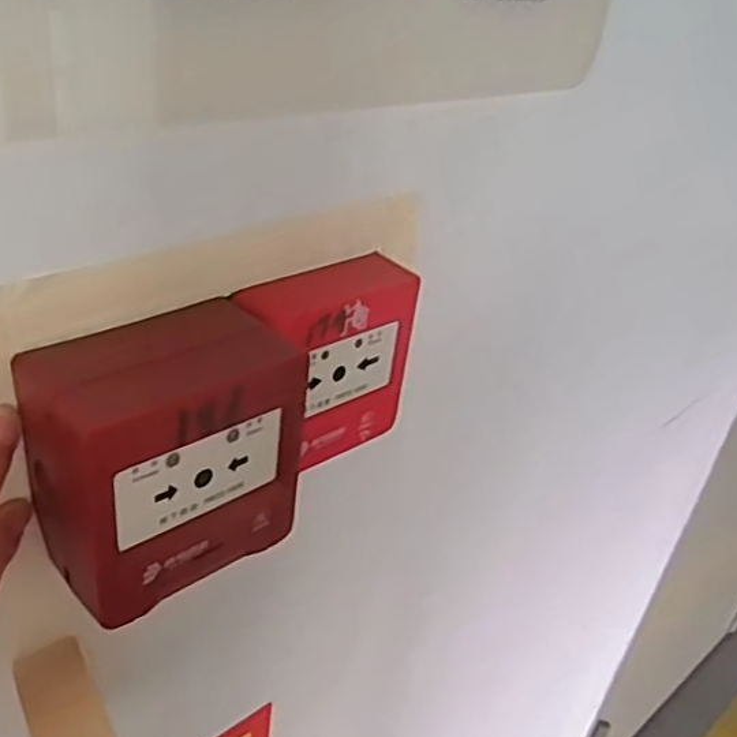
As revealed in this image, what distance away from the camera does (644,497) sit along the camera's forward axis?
1.199m

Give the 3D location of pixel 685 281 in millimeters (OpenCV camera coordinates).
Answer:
(408, -111, 1038)

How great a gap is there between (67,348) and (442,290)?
985mm

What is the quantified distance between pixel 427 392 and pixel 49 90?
107.9 cm

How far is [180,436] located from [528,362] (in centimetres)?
101.0

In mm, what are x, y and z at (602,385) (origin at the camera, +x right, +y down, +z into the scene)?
(339, 27, 1153)

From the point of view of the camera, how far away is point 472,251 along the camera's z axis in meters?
1.160

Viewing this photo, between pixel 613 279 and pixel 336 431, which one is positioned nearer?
pixel 336 431

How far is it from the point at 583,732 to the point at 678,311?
82.8 cm

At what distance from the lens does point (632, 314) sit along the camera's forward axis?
1103mm

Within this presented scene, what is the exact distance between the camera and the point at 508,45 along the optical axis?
1.193ft

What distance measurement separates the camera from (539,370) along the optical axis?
119.8 centimetres

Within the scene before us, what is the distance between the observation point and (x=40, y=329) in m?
0.247

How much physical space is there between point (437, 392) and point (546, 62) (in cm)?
89.4

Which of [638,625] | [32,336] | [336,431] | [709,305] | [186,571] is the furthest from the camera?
[638,625]

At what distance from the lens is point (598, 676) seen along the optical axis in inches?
53.53

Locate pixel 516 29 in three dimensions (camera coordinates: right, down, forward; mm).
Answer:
(66, -153, 361)

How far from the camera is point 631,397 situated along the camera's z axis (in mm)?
1139

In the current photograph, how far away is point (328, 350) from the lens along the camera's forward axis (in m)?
0.326

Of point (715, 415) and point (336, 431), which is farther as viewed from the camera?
point (715, 415)

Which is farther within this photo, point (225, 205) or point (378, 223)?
point (378, 223)

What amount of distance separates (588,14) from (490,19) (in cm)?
7.6

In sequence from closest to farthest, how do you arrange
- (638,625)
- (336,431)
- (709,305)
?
(336,431) → (709,305) → (638,625)
